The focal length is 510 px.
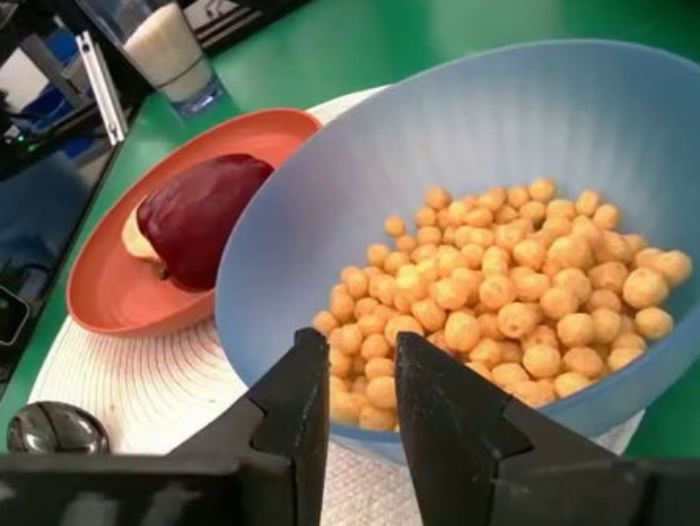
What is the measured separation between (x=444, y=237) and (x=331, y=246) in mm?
51

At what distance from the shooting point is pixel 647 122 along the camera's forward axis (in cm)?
18.0

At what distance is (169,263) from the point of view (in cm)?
25.8

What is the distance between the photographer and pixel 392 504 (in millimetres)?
165

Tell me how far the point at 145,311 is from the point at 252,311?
13.8 centimetres

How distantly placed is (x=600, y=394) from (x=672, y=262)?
7.3 cm

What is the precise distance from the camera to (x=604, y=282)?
0.559 feet

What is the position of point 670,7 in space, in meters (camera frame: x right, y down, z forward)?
(0.181, -0.145, 0.303)

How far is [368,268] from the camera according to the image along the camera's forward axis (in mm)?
237

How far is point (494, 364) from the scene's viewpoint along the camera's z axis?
160mm

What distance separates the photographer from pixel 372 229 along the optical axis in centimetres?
24.6

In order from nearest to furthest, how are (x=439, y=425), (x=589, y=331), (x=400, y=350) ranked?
(x=439, y=425)
(x=400, y=350)
(x=589, y=331)

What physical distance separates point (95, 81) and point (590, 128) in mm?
646

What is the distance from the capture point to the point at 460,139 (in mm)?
236

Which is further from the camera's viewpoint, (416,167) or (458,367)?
(416,167)

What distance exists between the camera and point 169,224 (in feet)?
0.815

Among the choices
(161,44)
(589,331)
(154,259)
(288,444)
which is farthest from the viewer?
(161,44)

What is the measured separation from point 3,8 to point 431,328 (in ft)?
2.846

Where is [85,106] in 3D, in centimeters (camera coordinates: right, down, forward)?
(-39.1, -23.2, 71.8)

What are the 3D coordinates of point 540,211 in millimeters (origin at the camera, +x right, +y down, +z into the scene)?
(78, -21, 217)

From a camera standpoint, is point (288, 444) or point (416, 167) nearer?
point (288, 444)

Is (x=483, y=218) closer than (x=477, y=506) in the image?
No

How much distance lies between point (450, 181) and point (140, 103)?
59.8cm
